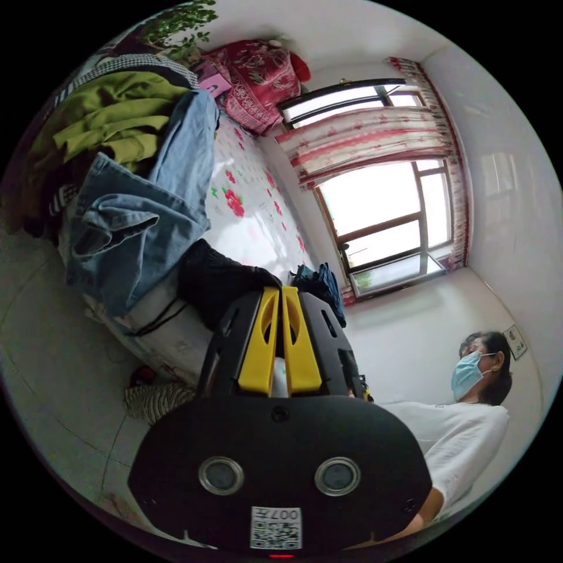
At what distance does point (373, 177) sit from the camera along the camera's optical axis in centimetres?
188.6

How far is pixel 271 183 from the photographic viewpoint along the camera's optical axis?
5.080 ft

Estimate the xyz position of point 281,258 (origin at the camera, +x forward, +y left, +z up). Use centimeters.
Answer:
(114.0, 0.8, 19.4)

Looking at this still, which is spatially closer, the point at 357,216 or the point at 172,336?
the point at 172,336

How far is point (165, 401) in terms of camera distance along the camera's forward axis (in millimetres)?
470

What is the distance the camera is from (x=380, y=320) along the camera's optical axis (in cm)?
221.8

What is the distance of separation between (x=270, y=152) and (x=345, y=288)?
2.397 m

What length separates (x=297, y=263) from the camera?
1.503 metres

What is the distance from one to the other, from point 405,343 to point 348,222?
1.971 m

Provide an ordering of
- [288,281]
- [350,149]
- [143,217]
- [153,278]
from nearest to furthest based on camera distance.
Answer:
[143,217], [153,278], [288,281], [350,149]

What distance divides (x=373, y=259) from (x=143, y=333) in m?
3.127

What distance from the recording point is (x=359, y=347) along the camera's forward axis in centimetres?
211.0

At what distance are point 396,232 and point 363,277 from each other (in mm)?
989

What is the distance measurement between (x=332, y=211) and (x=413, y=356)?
2.333 m

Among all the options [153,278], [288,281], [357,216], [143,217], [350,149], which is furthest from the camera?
[357,216]

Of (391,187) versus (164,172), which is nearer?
(164,172)

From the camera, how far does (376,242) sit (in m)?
2.479

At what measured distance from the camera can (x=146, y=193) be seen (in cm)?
20.7

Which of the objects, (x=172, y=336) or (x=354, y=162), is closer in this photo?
(x=172, y=336)

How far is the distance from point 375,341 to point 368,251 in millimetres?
1507

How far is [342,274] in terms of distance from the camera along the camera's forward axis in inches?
104.58

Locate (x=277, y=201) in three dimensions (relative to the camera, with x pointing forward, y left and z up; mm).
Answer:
(1549, 59, 867)

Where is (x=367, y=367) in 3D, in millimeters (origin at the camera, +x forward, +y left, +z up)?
(1846, -1113, -1060)
